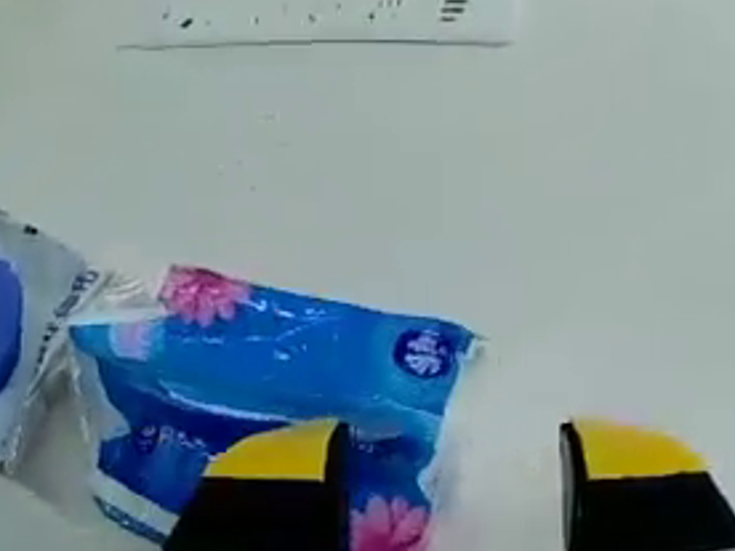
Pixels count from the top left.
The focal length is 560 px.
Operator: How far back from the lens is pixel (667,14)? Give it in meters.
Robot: Around 0.264 meters
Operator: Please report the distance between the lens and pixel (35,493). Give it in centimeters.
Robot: Around 19.9 centimeters
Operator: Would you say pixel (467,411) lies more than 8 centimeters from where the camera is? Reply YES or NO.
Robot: YES
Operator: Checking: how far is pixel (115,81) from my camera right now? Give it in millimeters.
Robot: Around 353 millimeters
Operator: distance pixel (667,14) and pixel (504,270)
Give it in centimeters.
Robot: Around 19.6 centimeters
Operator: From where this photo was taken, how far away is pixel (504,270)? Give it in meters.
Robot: Around 0.206 meters
